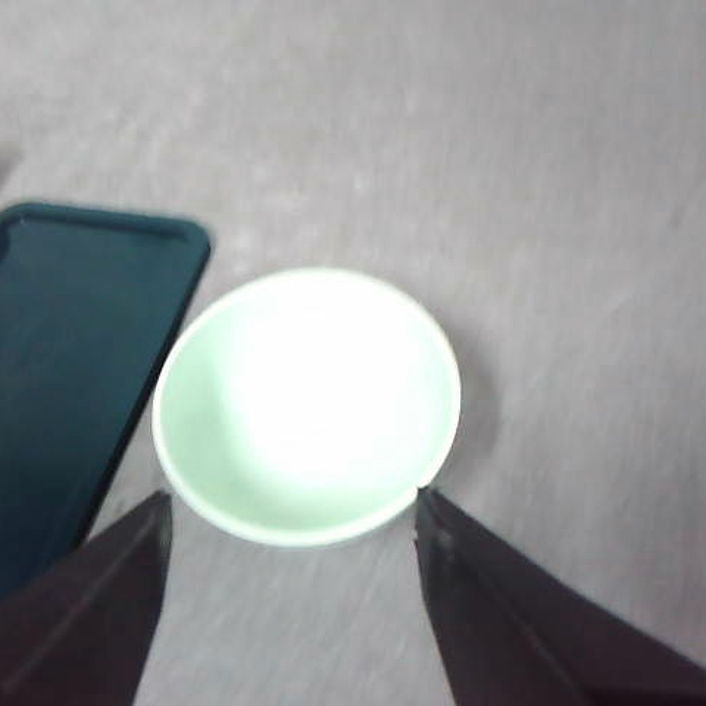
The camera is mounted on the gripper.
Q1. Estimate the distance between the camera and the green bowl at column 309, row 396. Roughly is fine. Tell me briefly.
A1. 35 centimetres, roughly.

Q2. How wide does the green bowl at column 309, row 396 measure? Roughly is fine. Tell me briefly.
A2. Around 14 centimetres across.

